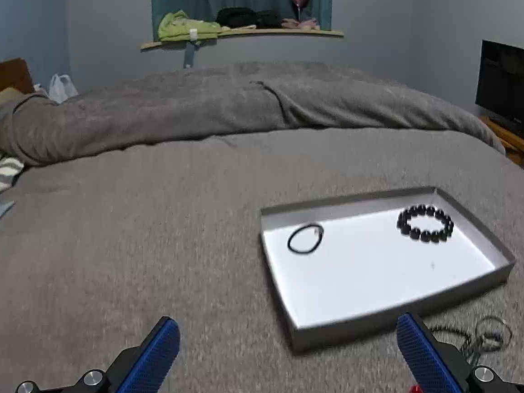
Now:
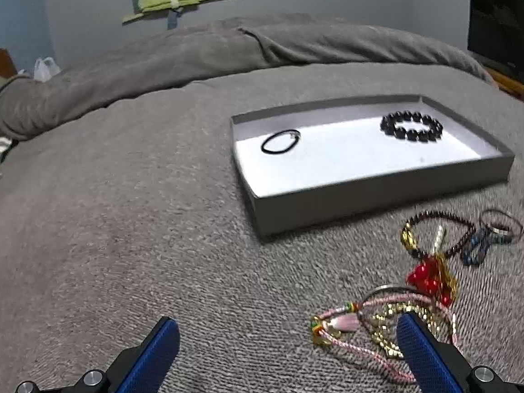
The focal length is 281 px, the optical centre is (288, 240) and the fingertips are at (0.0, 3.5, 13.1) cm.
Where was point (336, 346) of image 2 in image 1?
out of view
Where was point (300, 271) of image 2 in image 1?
[327, 384]
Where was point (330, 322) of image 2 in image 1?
out of view
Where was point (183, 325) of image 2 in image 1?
out of view
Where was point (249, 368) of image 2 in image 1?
out of view
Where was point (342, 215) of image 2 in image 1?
[363, 333]
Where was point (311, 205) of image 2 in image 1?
[339, 331]
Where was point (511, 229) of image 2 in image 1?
[502, 337]
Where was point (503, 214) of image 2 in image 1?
[497, 321]
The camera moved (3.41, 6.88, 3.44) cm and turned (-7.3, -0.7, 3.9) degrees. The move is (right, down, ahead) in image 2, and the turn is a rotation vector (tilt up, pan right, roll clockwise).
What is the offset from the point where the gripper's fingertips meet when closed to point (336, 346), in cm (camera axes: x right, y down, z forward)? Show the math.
Match in image 1: out of view, so can't triangulate
Estimated depth ≈ 14.5 cm
Right of the camera ≈ 2.6 cm
Down from the camera ≈ 5.8 cm
From the fingertips = (right, down, depth) − fingertips = (2.6, 5.8, 14.5) − (0.0, 3.5, 13.1) = (2.6, 2.3, 1.4) cm
Between the fingers? no
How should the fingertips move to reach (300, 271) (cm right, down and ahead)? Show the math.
Match in image 1: (327, 384)
Lens distortion: too large to triangulate
Estimated depth ≈ 18.8 cm
Right of the camera = (x − centre x) × depth ÷ focal length = (300 − 288) × 18.8 ÷ 281 = 0.8 cm
Down from the camera = (y − centre y) × depth ÷ focal length = (271 − 240) × 18.8 ÷ 281 = 2.1 cm
From the fingertips = (right, down, depth) − fingertips = (0.8, 2.1, 18.8) − (0.0, 3.5, 13.1) = (0.8, -1.4, 5.7) cm
Between the fingers? no
